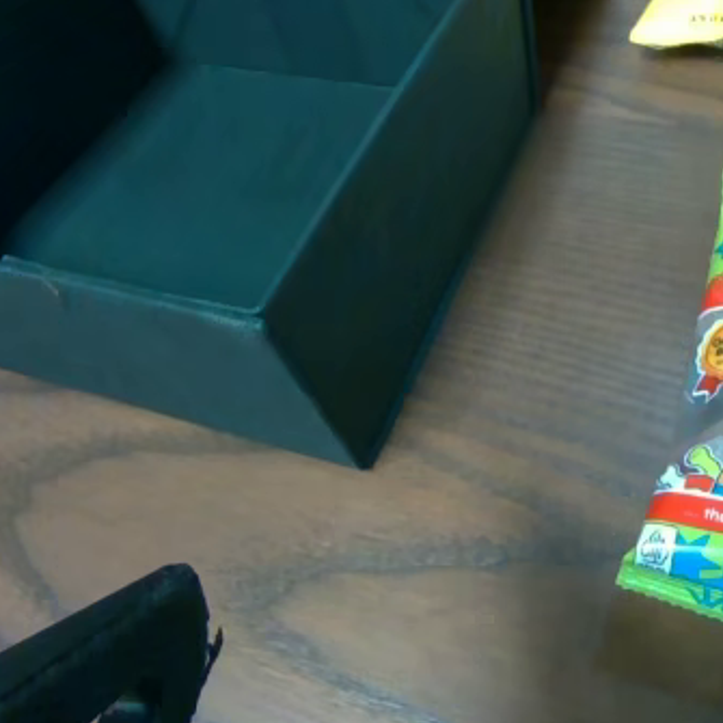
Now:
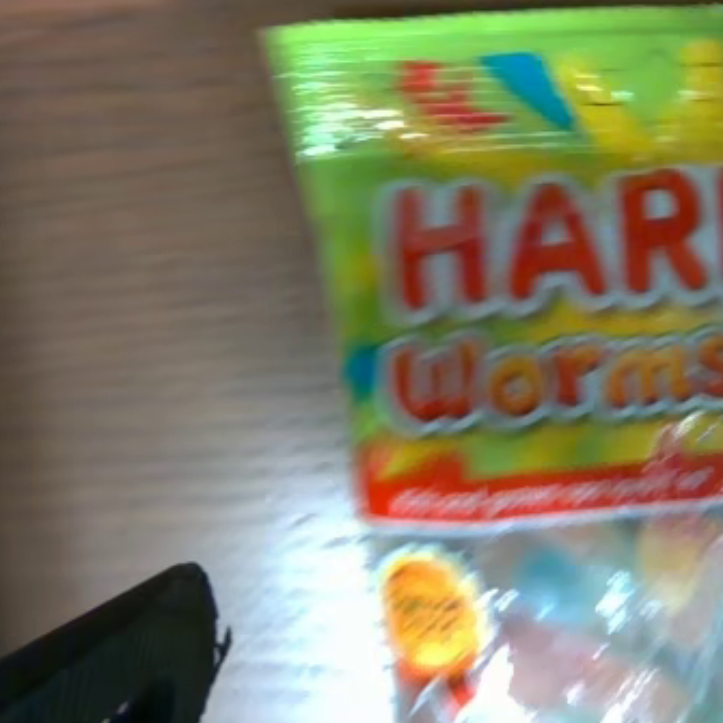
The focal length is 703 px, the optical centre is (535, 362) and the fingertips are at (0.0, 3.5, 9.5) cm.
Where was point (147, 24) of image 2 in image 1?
[659, 129]
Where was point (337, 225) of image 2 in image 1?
out of view
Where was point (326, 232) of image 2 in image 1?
out of view
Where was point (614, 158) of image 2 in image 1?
out of view
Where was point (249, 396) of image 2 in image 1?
[646, 264]
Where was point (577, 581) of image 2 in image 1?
out of view
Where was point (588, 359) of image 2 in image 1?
out of view
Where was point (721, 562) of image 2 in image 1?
out of view
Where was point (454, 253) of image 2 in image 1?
out of view
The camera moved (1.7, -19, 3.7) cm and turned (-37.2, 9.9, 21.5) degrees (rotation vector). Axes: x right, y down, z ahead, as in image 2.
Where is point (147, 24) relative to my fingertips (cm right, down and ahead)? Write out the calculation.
Match in image 1: (659, 129)
Lens distortion: small
With the camera's turn undone = (659, 129) rotated by (37.2, -9.9, -21.5) degrees = (290, -677)
Parallax in y = -677 - 24 = -701 px
Pixels from centre = -677 - 362 = -1039 px
Depth = (focal length · move down - pixels from centre · move ahead) / parallax = (703 · (-19) - (-1039) · 3.7) / (-701) = (-13357 - (-3844.3)) / (-701) = -9512.7 / (-701) = 13.6 cm
Right of the camera = (x - centre x) · depth / focal length = (147 - 535) · 13.6 / 703 = -7.5 cm
Down from the camera = (y - centre y) · depth / focal length = (24 - 362) · 13.6 / 703 = -6.5 cm
From the fingertips = (right, down, depth) - fingertips = (-7.5, -6.5, 13.6) - (0.0, 3.5, 9.5) = (-7.5, -10.0, 4.1) cm
Between the fingers? no
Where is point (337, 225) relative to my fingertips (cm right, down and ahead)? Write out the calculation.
Match in image 1: out of view, so can't triangulate
Estimated depth ≈ 12.7 cm
Right of the camera = (x - centre x) · depth / focal length = (337 - 535) · 12.7 / 703 = -3.6 cm
Down from the camera = (y - centre y) · depth / focal length = (225 - 362) · 12.7 / 703 = -2.5 cm
From the fingertips = (right, down, depth) - fingertips = (-3.6, -2.5, 12.7) - (0.0, 3.5, 9.5) = (-3.6, -6.0, 3.2) cm
Between the fingers? no
